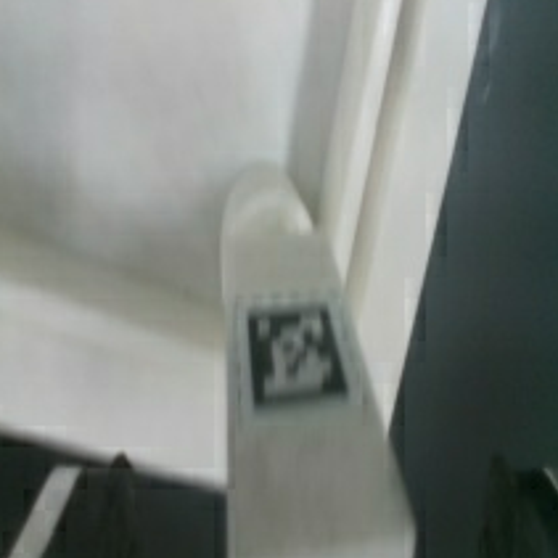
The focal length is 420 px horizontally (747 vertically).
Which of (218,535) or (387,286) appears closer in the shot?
(387,286)

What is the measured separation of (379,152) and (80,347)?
99mm

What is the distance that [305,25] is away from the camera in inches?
5.89

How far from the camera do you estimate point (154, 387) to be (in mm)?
134

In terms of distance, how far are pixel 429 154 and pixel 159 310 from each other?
95mm

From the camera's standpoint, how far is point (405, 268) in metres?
0.144

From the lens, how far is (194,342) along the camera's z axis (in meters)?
0.135

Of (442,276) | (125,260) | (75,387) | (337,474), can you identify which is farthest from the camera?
(442,276)

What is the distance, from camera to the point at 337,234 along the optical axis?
145 millimetres

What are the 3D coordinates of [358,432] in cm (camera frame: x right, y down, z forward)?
(1.5, 1.6, 7.8)

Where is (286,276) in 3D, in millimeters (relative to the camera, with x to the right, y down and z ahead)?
(2, 0, 105)

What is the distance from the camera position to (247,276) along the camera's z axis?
0.104m

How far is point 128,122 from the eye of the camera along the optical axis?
14.6cm

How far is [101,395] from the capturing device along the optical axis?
131mm

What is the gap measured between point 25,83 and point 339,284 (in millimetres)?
111

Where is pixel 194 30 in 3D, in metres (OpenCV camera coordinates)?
(-0.029, -0.048, 0.144)

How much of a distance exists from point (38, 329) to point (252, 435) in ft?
0.268

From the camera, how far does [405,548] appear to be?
0.067m

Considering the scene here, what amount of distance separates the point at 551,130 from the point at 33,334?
19.9 cm

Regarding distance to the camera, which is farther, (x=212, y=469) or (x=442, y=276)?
(x=442, y=276)

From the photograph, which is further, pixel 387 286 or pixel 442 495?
pixel 442 495

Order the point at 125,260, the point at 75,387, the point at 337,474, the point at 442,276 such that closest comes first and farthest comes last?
1. the point at 337,474
2. the point at 75,387
3. the point at 125,260
4. the point at 442,276

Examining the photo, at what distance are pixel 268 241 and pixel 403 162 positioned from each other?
0.052 m
